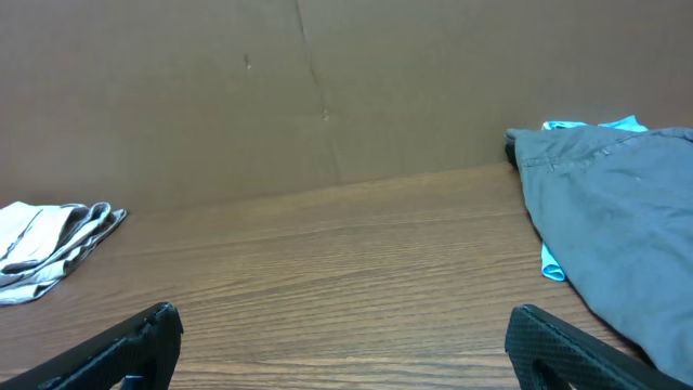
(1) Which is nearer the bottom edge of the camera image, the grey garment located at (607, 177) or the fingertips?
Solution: The fingertips.
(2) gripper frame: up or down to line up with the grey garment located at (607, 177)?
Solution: Down.
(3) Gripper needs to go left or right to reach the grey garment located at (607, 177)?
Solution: Right.
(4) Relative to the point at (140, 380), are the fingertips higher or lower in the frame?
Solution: Higher.
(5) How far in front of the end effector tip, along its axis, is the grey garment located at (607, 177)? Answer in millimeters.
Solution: 302mm.
